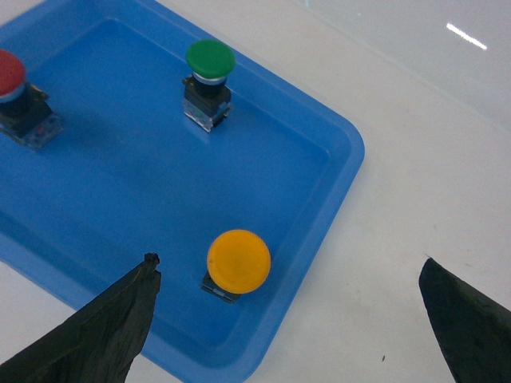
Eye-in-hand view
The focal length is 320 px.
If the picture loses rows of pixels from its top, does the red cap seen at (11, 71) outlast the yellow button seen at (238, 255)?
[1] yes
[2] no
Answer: 2
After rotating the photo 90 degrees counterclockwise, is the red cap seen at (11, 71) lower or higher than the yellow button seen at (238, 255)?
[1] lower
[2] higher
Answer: 1
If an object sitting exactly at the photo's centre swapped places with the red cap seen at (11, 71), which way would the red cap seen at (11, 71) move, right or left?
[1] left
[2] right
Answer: 2
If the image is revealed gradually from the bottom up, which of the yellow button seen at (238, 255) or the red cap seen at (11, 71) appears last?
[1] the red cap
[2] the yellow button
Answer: 1
